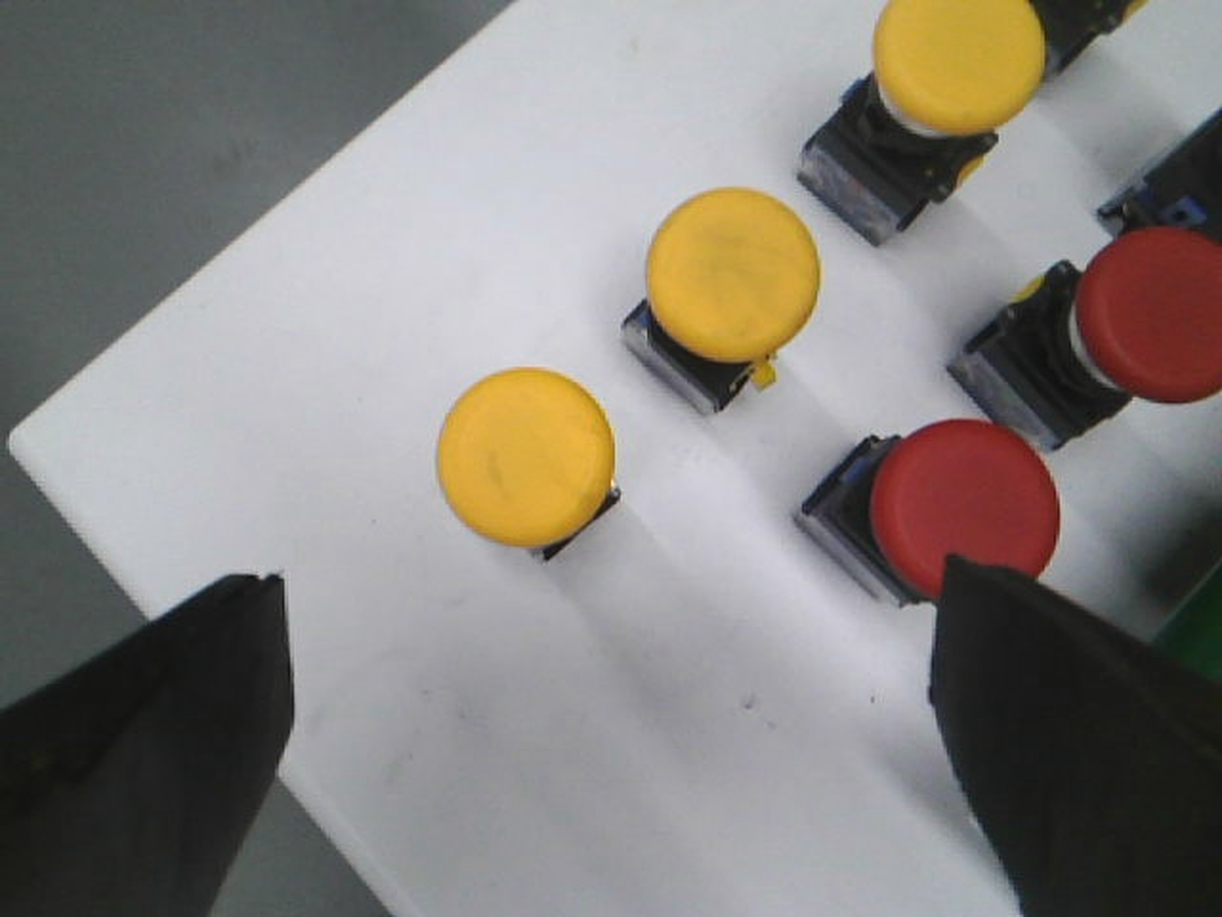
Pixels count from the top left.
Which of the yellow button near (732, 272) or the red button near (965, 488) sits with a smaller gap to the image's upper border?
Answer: the yellow button
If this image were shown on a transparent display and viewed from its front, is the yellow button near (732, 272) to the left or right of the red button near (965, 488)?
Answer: left
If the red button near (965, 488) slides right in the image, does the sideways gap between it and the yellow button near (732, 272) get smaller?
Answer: no
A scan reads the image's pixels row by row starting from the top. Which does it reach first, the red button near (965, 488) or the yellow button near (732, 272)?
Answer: the yellow button
